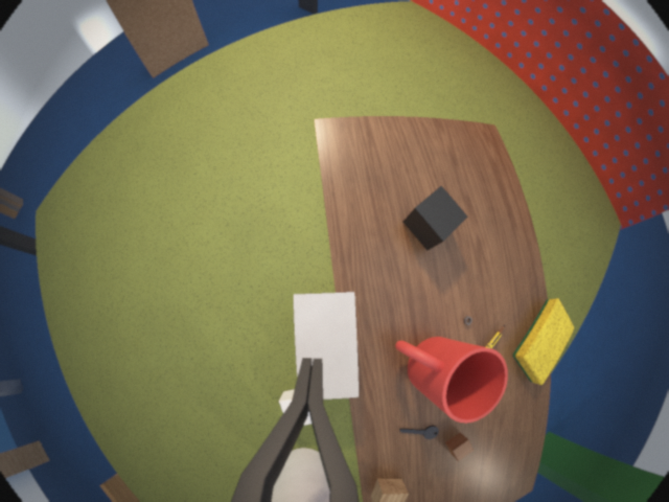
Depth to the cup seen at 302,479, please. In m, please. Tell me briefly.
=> That's 0.16 m.
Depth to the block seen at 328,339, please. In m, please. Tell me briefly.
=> That's 0.19 m.
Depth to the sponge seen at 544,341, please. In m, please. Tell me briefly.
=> That's 0.23 m.
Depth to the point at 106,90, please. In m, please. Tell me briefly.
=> That's 1.21 m.
